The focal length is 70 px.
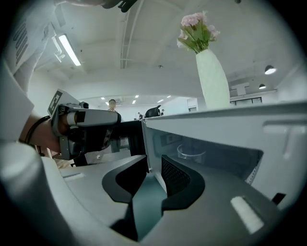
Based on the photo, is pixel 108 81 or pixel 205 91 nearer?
pixel 205 91

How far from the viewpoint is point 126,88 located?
2.906 metres

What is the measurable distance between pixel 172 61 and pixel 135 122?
3878 mm

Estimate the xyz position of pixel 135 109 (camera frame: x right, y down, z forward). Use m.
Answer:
(-1.604, -0.943, 6.088)

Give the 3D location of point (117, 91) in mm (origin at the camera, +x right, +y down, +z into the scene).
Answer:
(-1574, -1267, 2775)

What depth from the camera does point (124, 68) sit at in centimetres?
274.2

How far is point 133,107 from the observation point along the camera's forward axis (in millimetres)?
6003

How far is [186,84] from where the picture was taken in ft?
13.410

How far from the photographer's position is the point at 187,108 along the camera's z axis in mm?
5960

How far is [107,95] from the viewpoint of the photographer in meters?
2.645

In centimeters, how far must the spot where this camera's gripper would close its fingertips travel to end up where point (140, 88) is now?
345.4

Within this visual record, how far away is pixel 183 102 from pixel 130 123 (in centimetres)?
644.8

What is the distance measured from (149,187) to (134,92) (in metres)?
3.341

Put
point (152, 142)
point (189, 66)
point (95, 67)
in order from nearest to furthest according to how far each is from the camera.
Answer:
point (152, 142) < point (95, 67) < point (189, 66)

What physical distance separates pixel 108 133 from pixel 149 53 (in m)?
3.429

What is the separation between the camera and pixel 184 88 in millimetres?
4059

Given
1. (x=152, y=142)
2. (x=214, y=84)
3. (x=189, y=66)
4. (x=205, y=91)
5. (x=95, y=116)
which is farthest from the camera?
(x=189, y=66)

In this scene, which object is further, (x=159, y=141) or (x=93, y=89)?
(x=93, y=89)

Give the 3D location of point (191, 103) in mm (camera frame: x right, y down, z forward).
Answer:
(3130, -1474, 5564)

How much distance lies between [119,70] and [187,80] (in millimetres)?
3925

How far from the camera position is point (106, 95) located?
2625mm

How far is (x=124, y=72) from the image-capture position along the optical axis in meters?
2.767

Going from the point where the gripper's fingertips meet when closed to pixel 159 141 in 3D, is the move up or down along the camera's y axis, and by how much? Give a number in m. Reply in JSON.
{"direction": "down", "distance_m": 0.034}

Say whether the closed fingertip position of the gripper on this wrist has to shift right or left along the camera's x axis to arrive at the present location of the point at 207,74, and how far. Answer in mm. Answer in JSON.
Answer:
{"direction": "right", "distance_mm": 155}

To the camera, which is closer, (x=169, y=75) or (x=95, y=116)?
(x=95, y=116)

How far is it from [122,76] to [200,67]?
3.507 metres

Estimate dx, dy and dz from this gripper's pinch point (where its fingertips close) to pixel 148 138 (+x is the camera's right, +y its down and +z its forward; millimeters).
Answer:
(-13, 15, 173)
